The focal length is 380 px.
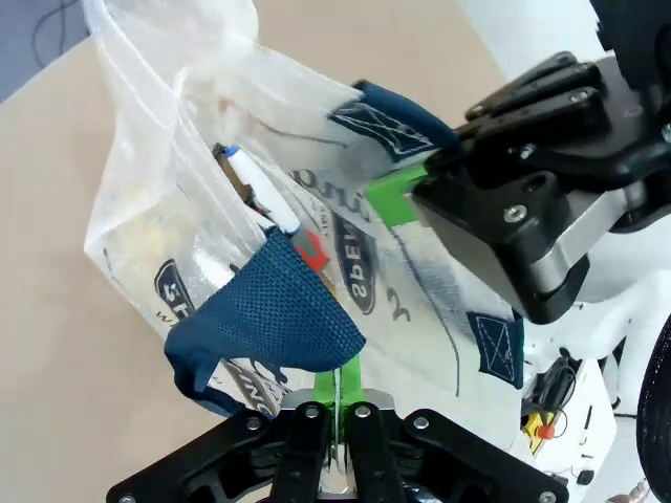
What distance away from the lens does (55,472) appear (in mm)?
272

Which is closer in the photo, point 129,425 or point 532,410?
point 129,425

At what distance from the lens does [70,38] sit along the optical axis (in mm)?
889

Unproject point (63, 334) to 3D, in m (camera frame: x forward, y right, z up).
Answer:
(0.291, -0.268, -0.061)

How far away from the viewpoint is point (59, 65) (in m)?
0.27

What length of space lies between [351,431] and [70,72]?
0.42m

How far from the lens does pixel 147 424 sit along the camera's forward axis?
32.8cm

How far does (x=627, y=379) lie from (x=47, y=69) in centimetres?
93.4

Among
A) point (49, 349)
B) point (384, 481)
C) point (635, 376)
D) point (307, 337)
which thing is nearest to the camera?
point (384, 481)

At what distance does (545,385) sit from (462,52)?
32.58 inches

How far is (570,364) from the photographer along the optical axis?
2.965 feet

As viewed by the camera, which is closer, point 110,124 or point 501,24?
point 110,124

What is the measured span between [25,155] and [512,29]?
809 millimetres

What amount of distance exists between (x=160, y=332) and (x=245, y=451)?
28.9 centimetres

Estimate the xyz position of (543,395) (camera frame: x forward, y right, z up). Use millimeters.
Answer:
(875, 536, -332)

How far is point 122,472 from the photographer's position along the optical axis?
31.1 cm

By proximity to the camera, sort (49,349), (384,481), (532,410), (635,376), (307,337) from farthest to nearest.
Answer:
(532,410), (635,376), (49,349), (307,337), (384,481)

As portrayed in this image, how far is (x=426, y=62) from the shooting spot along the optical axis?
0.51m

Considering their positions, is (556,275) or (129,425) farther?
(129,425)

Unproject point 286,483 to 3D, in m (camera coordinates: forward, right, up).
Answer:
(0.075, -0.012, -0.047)

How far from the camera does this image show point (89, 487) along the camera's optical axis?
0.950ft

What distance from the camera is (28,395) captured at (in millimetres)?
267

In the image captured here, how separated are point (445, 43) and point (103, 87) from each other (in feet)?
1.68
